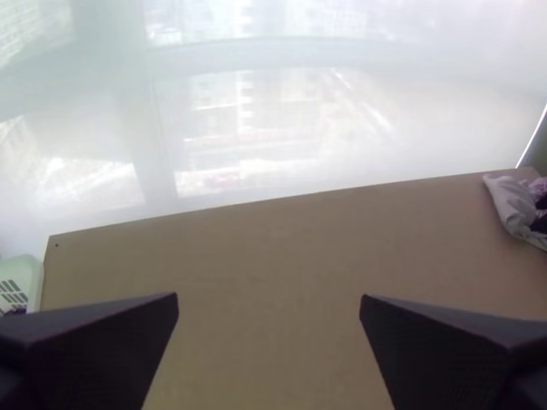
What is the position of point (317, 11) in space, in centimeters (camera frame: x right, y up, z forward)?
(8.7, 38.6, 53.3)

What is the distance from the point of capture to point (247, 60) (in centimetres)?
58.1

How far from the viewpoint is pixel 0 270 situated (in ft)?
1.355

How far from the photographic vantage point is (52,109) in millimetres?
515

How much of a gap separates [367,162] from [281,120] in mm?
290

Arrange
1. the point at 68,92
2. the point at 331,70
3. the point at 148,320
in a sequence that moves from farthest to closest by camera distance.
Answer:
the point at 331,70, the point at 68,92, the point at 148,320

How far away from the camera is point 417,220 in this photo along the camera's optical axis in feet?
1.715

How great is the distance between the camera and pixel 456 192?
58.5 cm

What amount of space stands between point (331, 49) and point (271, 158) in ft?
0.985

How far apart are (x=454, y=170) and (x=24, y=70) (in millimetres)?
1215

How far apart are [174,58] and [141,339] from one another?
58.6cm

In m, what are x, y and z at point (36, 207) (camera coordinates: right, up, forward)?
(-0.634, 0.004, 0.665)

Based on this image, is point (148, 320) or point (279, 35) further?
point (279, 35)

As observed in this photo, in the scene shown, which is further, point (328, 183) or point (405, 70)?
point (328, 183)

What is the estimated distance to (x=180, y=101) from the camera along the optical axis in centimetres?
60.7

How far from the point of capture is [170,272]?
43.7 centimetres

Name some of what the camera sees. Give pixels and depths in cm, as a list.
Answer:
- t-shirt [513, 210]: 55.1 cm

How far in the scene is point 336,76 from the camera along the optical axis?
64.4 cm
